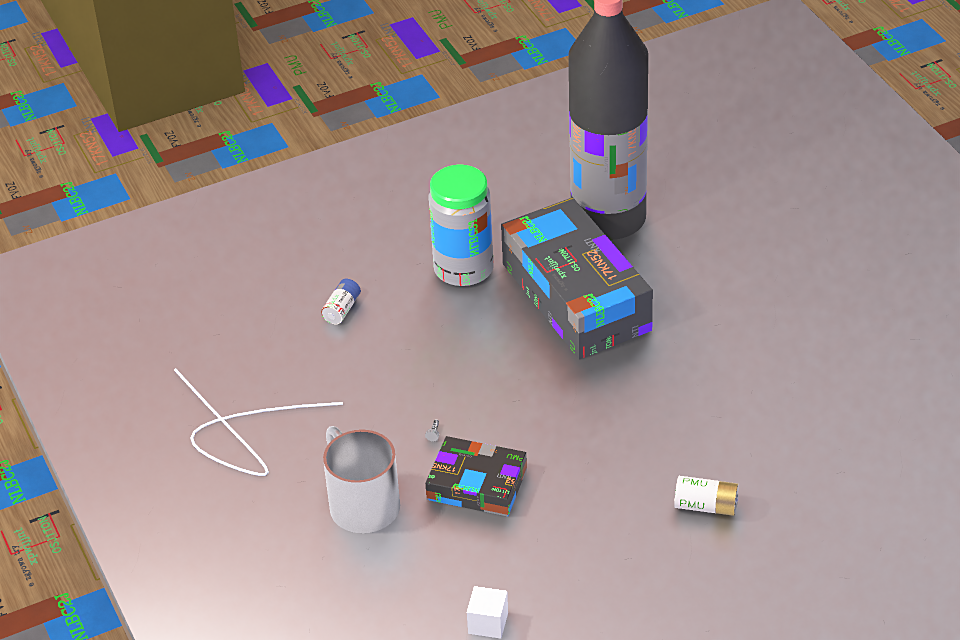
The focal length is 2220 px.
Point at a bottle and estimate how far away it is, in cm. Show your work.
Position in the image: (609, 121)
Opposite edges: (569, 120), (647, 120)
Apparent size = 647 - 569 = 78 px
Real size ≈ 8.7 cm
Depth = focal length * real size / apparent size = 2220 * 8.7 / 78 = 247.6 cm
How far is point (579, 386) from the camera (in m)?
2.401
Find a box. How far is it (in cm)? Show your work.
Position in the image: (476, 476)
Opposite edges: (432, 466), (520, 485)
Apparent size = sqrt((520 - 432)^2 + (485 - 466)^2) = 90 px
Real size ≈ 9.3 cm
Depth = focal length * real size / apparent size = 2220 * 9.3 / 90 = 229.4 cm
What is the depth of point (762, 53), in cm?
281.7
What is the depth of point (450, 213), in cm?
244.5
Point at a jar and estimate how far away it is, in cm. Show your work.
Position in the image: (461, 225)
Opposite edges: (458, 165), (464, 285)
Apparent size = sqrt((464 - 458)^2 + (285 - 165)^2) = 120 px
Real size ≈ 13.9 cm
Depth = focal length * real size / apparent size = 2220 * 13.9 / 120 = 257.1 cm
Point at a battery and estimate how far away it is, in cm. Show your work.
Position in the image: (706, 495)
Opposite edges: (675, 491), (737, 499)
Apparent size = sqrt((737 - 675)^2 + (499 - 491)^2) = 63 px
Real size ≈ 6.3 cm
Depth = focal length * real size / apparent size = 2220 * 6.3 / 63 = 222.0 cm
